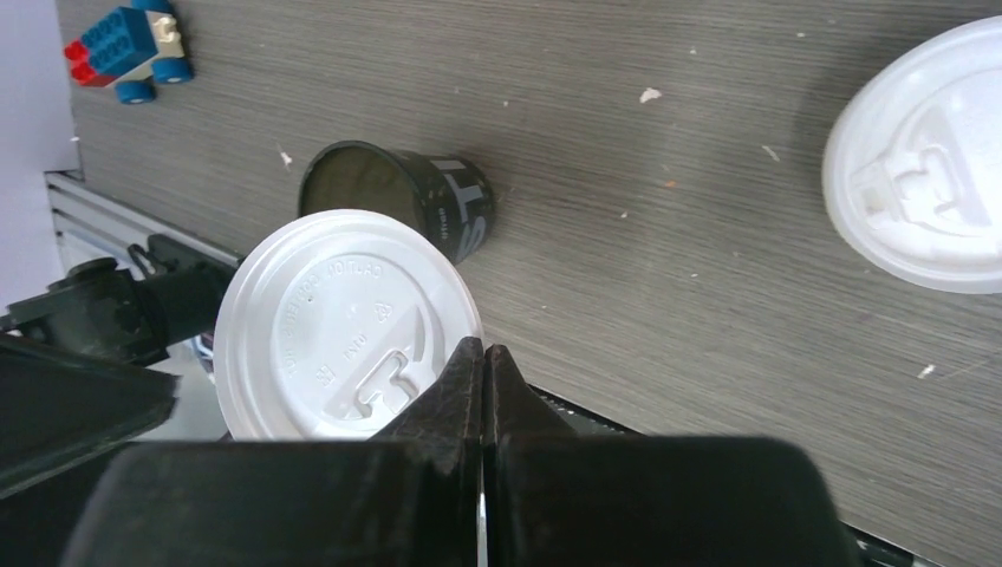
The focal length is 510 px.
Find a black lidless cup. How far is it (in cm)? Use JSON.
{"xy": [402, 201], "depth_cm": 24.2}
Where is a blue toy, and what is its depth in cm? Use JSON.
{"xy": [124, 47], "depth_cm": 38.3}
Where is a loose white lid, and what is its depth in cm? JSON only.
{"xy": [349, 325], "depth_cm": 16.2}
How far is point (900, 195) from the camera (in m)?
0.18
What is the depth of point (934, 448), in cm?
24.3
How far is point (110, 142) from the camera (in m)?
0.52
